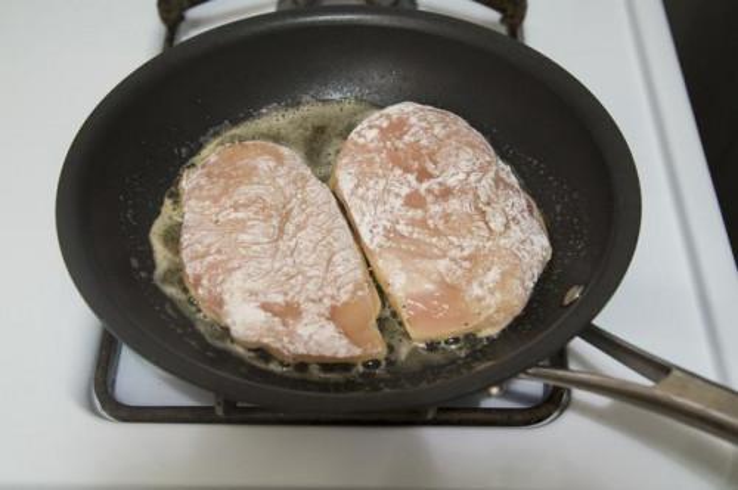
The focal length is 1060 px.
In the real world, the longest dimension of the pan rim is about 0.283 m.
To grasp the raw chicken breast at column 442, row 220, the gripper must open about 0.092 m.
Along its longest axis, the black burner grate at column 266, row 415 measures 0.231 m.
